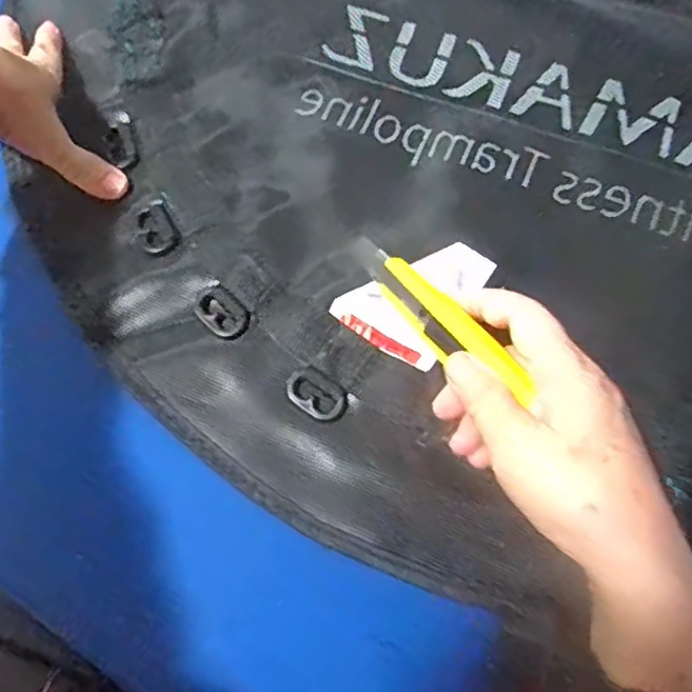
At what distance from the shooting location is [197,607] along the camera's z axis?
0.42 meters

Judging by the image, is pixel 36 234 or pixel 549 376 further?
pixel 36 234

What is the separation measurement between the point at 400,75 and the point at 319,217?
13.1 cm

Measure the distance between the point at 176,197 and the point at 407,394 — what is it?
0.710 ft

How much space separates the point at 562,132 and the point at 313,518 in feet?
1.06

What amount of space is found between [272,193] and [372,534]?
25.1 cm

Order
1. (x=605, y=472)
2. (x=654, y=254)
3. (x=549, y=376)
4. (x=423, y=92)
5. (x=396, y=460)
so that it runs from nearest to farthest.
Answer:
(x=605, y=472) < (x=549, y=376) < (x=396, y=460) < (x=654, y=254) < (x=423, y=92)

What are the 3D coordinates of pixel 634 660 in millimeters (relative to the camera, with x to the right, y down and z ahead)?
(120, 131, 263)

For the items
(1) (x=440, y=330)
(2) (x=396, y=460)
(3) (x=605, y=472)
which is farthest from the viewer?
(2) (x=396, y=460)

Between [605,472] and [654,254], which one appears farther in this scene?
[654,254]

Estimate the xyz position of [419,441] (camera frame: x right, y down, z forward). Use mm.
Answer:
(46, 60, 394)

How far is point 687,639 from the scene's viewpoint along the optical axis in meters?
0.26

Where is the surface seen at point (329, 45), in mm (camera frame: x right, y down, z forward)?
(-13, -231, 484)

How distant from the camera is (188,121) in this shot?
47.1 centimetres

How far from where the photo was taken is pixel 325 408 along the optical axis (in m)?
0.41

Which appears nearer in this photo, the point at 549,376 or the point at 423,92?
the point at 549,376

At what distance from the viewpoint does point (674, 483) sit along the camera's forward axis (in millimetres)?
379

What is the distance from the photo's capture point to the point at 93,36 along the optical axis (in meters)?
0.50

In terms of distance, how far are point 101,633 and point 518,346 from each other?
322 mm

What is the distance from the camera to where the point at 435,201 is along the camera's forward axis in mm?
454

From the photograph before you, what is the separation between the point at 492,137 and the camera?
1.502 feet

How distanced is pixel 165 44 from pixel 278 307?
23.8 cm

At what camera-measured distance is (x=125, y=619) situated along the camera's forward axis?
1.350 ft
